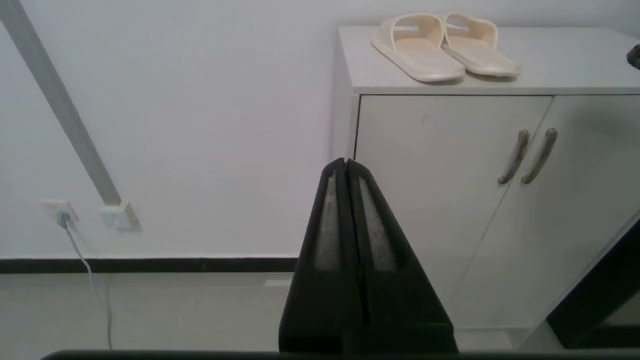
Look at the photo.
The camera is separated from point (x=122, y=190) by 0.889 m.
Between point (x=182, y=113) and point (x=248, y=331), the more distant from the lens is point (x=248, y=331).
The actual distance between point (x=423, y=197) and point (x=248, y=331) is close to 0.732 m.
